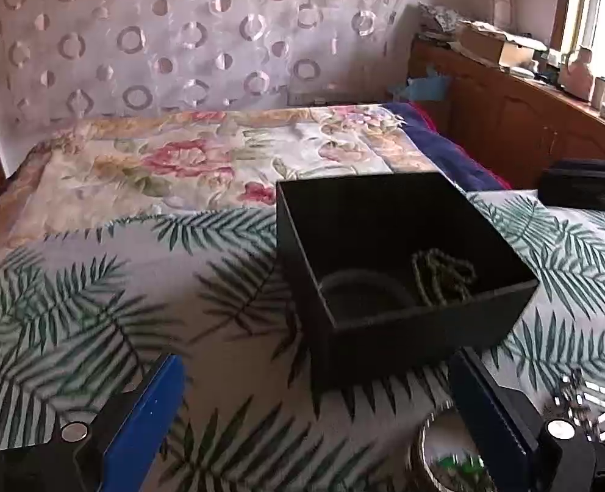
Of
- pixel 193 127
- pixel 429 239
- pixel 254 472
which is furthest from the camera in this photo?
pixel 193 127

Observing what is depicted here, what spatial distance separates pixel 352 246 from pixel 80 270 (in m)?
0.21

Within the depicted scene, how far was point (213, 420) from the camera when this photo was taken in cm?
17.5

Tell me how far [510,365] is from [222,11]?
199.3 cm

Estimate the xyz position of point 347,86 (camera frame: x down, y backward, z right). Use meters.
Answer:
(-0.936, -2.051, 0.256)

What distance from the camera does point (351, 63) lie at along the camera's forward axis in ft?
6.45

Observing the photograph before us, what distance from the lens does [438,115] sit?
1.78 metres

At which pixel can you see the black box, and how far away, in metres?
(404, 265), 0.273 metres

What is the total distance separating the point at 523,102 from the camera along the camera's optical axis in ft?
4.37

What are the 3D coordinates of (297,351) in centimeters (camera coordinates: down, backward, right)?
(6.1, -21.3, -0.3)

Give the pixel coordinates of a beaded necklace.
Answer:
(444, 274)

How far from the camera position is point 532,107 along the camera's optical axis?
1.29 meters

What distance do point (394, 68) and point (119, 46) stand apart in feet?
5.15

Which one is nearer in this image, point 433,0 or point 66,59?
point 66,59

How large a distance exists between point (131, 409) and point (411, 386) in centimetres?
16.0

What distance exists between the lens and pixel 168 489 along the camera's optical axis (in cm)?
14.3

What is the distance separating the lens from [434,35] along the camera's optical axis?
72.49 inches

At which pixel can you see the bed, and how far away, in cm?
[75,326], 21.4 cm

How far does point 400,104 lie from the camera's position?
57.66 inches

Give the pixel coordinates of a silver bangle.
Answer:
(447, 467)

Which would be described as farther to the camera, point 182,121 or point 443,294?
point 182,121
